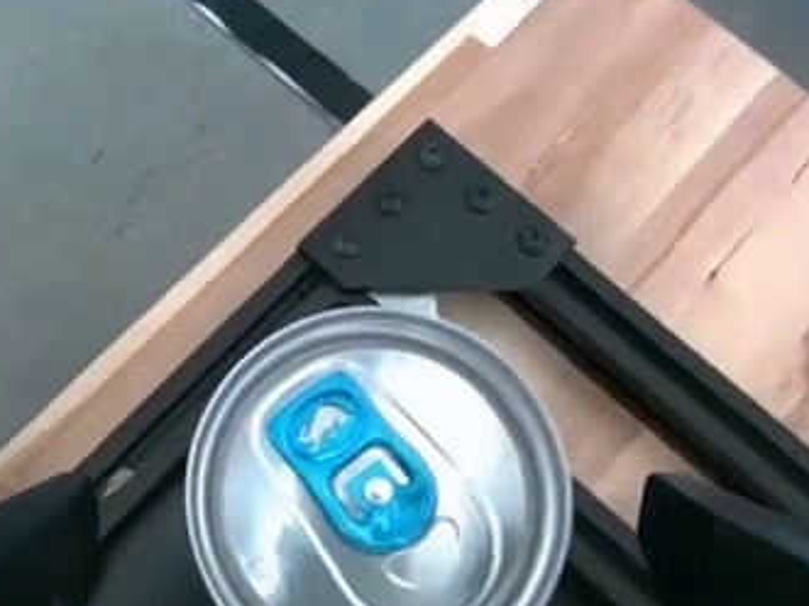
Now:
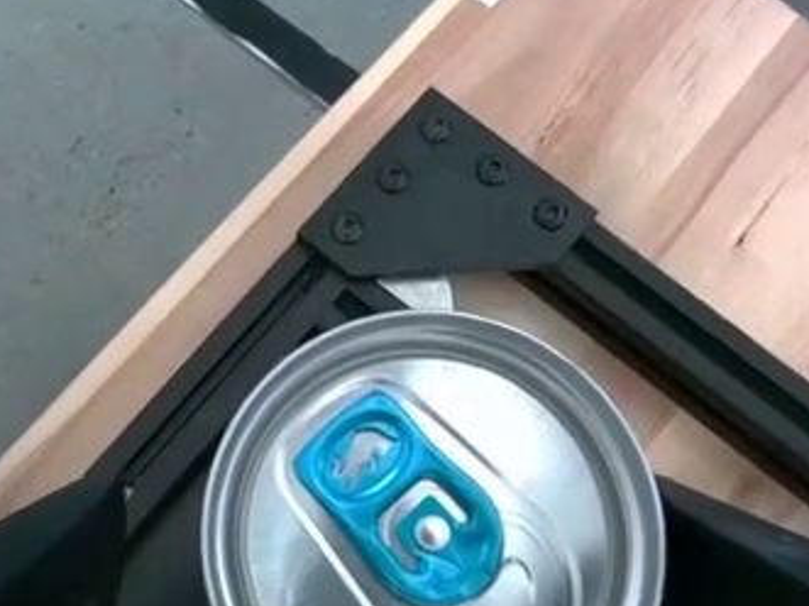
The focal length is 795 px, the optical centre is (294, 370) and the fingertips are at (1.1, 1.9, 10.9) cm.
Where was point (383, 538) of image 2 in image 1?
[336, 494]
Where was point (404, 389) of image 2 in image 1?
[362, 372]
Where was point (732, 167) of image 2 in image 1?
[709, 206]
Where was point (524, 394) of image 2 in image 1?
[465, 383]
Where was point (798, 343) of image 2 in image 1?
[760, 374]
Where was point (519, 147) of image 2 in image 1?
[508, 179]
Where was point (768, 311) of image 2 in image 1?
[735, 342]
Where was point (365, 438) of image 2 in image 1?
[327, 411]
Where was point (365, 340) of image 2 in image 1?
[331, 330]
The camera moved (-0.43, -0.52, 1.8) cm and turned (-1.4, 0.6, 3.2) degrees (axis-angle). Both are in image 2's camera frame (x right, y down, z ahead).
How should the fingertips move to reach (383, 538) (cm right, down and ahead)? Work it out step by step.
In image 1: (336, 494)
Lens distortion: small
With the camera's turn undone = (336, 494) rotated by (1.4, -0.6, -3.2) degrees = (334, 472)
Shift in y = 472 − 538 = -66 px
Pixels from centre = 472 − 370 = 102 px
Depth = (focal length × move down − pixels from centre × move ahead) ÷ shift = (795 × (-0.52) − 102 × 1.8) ÷ (-66) = (-413.4 − 183.6) ÷ (-66) = -597 ÷ (-66) = 9.0 cm
Right of the camera = (x − centre x) × depth ÷ focal length = (383 − 294) × 9.0 ÷ 795 = 1.0 cm
Down from the camera = (y − centre y) × depth ÷ focal length = (538 − 370) × 9.0 ÷ 795 = 1.9 cm
From the fingertips = (right, down, depth) − fingertips = (1.0, 1.9, 9.0) − (1.1, 1.9, 10.9) = (-0.1, 0.0, -1.9) cm
Would the fingertips close on that exact spot? yes
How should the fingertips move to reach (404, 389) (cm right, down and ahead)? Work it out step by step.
In image 1: (362, 372)
Lens distortion: small
With the camera's turn undone = (362, 372) rotated by (1.4, -0.6, -3.2) degrees = (353, 349)
Shift in x = 353 − 404 = -51 px
Pixels from centre = 353 − 294 = 59 px
Depth = (focal length × move right − pixels from centre × move ahead) ÷ shift = (795 × (-0.43) − 59 × 1.8) ÷ (-51) = (-341.85 − 106.2) ÷ (-51) = -448.05 ÷ (-51) = 8.8 cm
Right of the camera = (x − centre x) × depth ÷ focal length = (404 − 294) × 8.8 ÷ 795 = 1.2 cm
Down from the camera = (y − centre y) × depth ÷ focal length = (389 − 370) × 8.8 ÷ 795 = 0.2 cm
From the fingertips = (right, down, depth) − fingertips = (1.2, 0.2, 8.8) − (1.1, 1.9, 10.9) = (0.1, -1.7, -2.1) cm
Would the fingertips close on that exact spot? no
